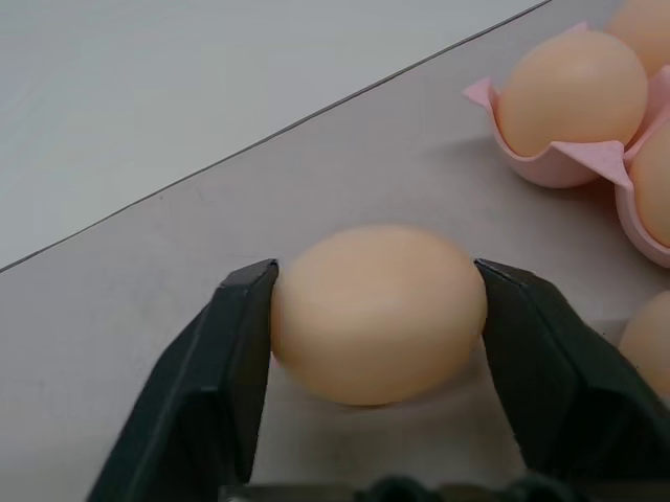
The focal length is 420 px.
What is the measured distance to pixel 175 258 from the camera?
5.28 inches

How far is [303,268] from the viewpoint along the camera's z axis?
3.62 inches

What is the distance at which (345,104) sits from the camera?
0.18m

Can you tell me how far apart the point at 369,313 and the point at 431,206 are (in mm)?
66

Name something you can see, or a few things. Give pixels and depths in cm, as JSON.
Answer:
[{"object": "loose egg", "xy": [377, 312], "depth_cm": 8.0}]

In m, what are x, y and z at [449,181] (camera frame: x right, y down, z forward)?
(0.039, -0.025, 0.142)

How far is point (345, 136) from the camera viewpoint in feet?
0.54

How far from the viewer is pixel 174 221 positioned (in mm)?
145

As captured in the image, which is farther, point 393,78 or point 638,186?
point 393,78

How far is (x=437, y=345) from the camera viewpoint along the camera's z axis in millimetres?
82

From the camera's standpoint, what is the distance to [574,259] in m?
0.12

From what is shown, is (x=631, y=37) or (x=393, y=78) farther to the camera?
(x=393, y=78)

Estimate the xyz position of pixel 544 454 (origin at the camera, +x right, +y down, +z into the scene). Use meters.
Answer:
(0.035, 0.034, 0.068)

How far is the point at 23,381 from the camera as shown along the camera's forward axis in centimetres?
11.3

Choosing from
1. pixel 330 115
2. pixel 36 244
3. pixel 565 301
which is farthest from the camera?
pixel 330 115

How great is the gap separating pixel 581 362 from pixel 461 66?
160mm

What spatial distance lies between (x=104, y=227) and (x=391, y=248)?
0.363 ft

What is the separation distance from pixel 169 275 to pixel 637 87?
14.3cm
